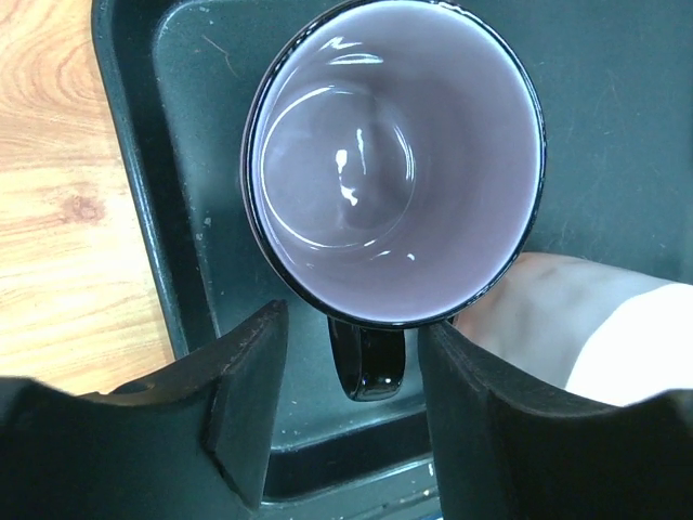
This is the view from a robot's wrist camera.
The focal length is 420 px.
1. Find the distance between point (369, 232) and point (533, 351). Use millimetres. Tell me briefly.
The straight-line distance between point (369, 232) and point (533, 351) is 91mm.
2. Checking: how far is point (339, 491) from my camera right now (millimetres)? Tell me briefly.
Seen from the camera, point (339, 491) lies at a depth of 204mm.
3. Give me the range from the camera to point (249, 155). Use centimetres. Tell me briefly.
The camera sees point (249, 155) at a depth of 10.0cm.
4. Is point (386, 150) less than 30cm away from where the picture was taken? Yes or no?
Yes.
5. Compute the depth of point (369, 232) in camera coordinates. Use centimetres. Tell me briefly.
The distance between the lens and point (369, 232) is 20.4cm.
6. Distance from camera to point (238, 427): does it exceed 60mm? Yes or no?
Yes.
